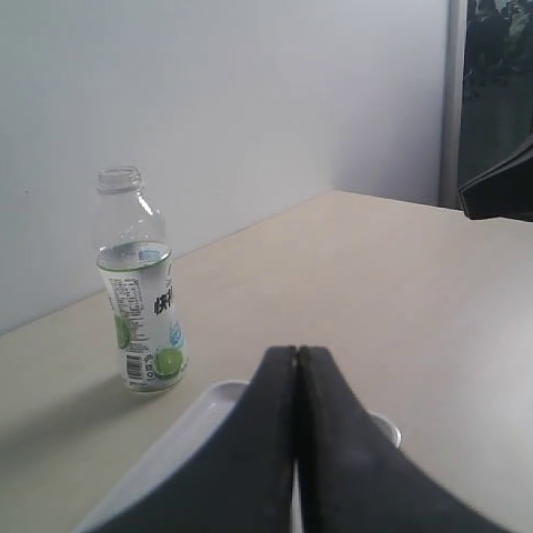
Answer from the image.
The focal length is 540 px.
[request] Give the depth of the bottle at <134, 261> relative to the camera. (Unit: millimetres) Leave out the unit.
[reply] 499
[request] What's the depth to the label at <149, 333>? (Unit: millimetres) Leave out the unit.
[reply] 532
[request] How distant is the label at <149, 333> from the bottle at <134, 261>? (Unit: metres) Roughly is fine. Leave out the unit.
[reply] 0.08
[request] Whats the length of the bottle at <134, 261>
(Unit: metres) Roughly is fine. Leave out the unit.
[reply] 0.22
